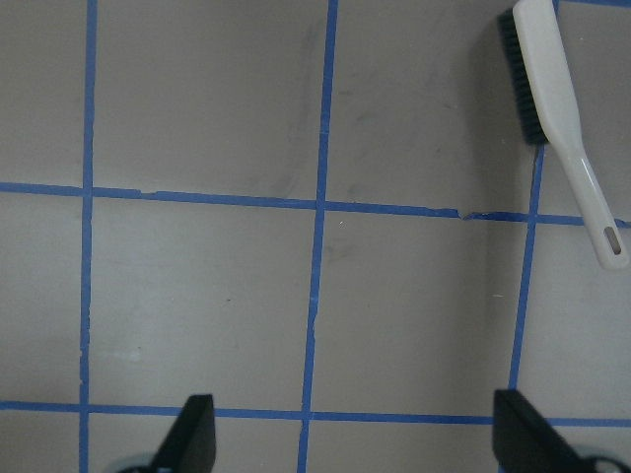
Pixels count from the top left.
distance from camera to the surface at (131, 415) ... 50.6 cm
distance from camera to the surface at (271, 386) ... 51.2 cm
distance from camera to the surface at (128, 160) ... 47.4 cm
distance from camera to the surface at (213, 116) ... 47.5 cm
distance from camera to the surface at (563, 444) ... 11.3 cm
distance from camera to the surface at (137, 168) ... 47.6 cm
